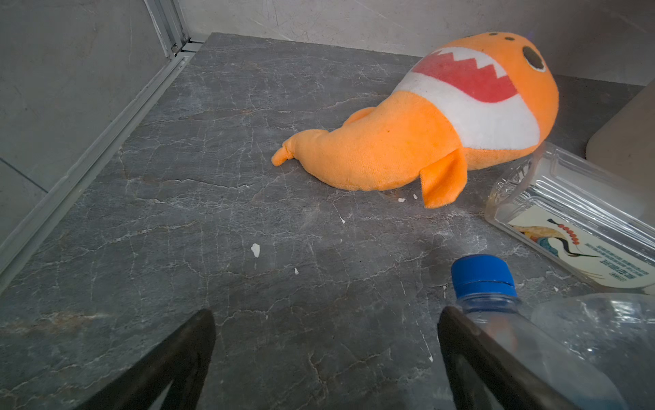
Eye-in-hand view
sideways move needed to align with the bottle near (483, 281), in inches? No need to be exact.
Answer: right by 3
What's the camera depth reading for the bottle near (483, 281), in inches? No need to be exact.
Answer: 5
